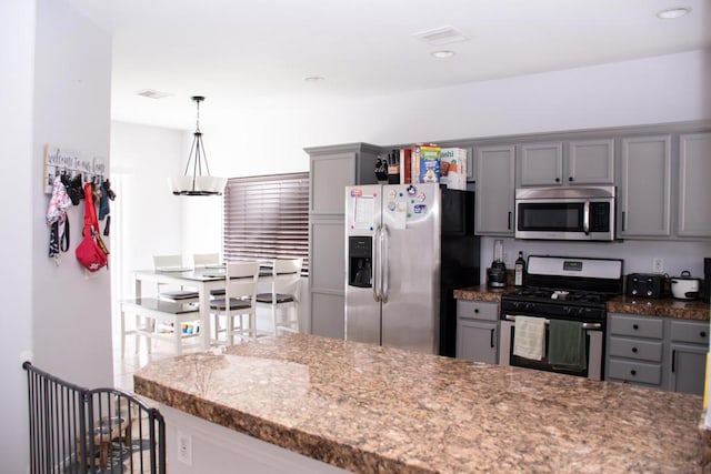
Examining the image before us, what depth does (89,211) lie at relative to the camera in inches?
123

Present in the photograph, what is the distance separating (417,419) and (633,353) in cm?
265

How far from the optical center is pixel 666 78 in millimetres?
3826

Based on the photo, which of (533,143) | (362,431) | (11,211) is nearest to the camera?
(362,431)

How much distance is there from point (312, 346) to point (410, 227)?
6.97 ft

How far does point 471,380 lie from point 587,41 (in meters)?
2.85

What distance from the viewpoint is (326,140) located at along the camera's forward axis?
225 inches

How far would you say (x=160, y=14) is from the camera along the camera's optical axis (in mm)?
3215

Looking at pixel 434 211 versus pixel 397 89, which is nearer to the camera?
pixel 434 211

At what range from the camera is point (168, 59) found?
4.08 m

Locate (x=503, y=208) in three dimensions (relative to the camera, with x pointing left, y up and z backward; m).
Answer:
(-1.18, 0.23, -4.21)

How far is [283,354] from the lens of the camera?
1930 millimetres

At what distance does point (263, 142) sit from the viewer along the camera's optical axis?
249 inches

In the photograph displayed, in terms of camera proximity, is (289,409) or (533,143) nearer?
(289,409)

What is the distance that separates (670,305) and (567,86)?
6.17 feet

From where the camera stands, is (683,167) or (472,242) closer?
(683,167)

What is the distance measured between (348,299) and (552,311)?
1.61 meters

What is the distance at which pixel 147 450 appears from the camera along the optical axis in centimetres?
332

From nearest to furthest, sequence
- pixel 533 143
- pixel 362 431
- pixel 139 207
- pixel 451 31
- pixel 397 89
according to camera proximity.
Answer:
pixel 362 431
pixel 451 31
pixel 533 143
pixel 397 89
pixel 139 207

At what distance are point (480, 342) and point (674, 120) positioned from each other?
212 cm

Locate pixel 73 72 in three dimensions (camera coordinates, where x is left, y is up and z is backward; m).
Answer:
(1.64, 0.96, -3.08)

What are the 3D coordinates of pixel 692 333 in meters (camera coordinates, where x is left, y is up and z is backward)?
(-2.04, -0.58, -3.21)

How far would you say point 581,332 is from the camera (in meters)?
3.50
